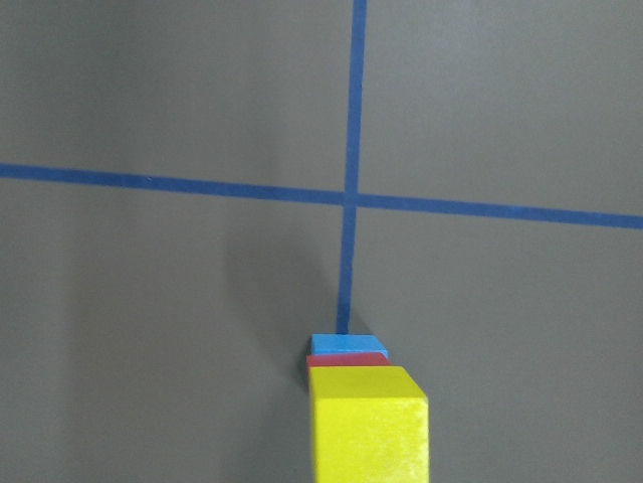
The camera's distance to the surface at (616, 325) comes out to 36 cm.
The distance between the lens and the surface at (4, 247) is 33 cm.
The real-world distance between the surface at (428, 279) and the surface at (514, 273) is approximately 7 cm.
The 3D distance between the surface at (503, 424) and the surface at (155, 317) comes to 27 cm.
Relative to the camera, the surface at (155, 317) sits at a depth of 34 cm.
